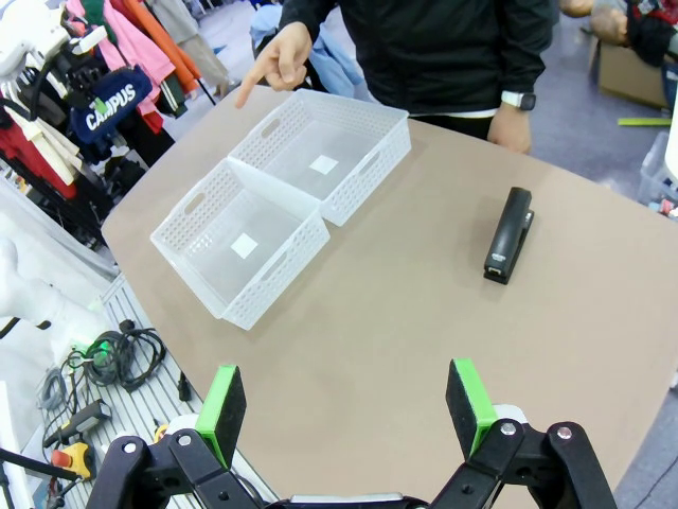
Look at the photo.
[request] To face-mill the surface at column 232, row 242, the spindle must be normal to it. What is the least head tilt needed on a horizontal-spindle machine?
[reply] 89 deg
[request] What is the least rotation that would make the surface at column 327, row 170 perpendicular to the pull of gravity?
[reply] 2 deg
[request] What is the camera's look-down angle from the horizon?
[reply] 50 deg
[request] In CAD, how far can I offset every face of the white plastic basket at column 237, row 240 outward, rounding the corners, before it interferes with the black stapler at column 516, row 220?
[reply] 23 cm
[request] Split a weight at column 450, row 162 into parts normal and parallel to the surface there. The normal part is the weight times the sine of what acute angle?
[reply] 90 deg
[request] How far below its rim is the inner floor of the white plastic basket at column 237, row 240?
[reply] 7 cm
